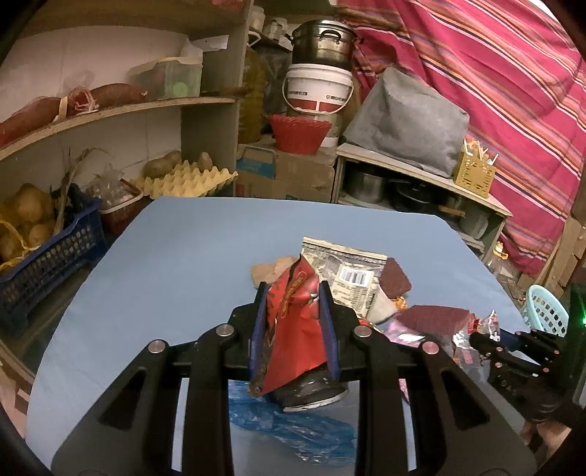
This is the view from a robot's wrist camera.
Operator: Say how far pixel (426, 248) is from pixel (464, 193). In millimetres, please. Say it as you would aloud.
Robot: four hundred sixty-four millimetres
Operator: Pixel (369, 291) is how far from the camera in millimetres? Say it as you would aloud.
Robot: two hundred twenty-three millimetres
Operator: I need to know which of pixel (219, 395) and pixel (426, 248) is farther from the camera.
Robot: pixel (426, 248)
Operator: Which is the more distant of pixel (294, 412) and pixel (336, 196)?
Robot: pixel (336, 196)
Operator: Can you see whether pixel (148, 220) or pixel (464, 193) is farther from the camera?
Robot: pixel (464, 193)
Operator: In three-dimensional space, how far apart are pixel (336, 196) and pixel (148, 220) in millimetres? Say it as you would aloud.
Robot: six hundred sixty-three millimetres
